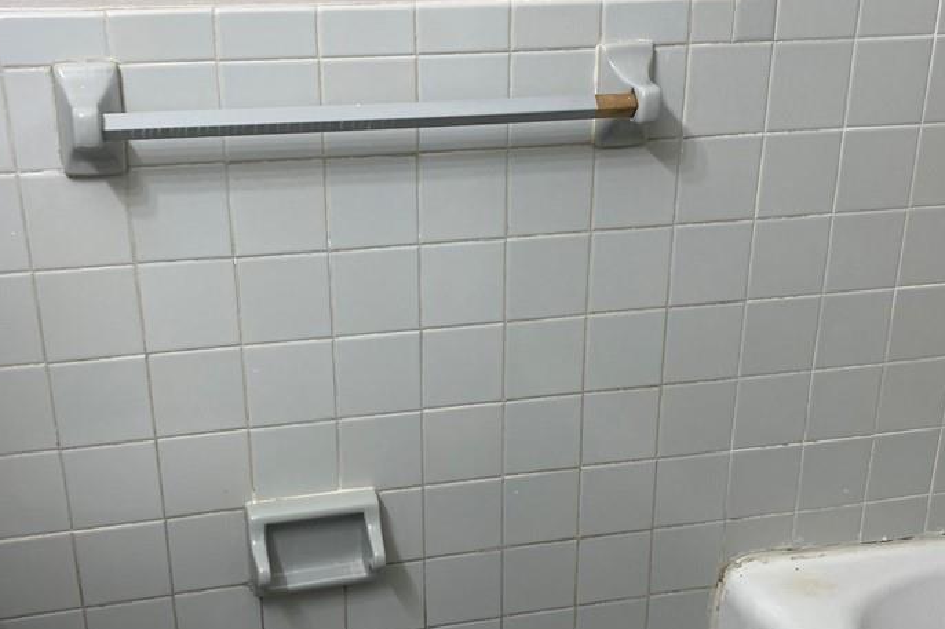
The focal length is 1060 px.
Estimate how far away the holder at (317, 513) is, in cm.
134.2
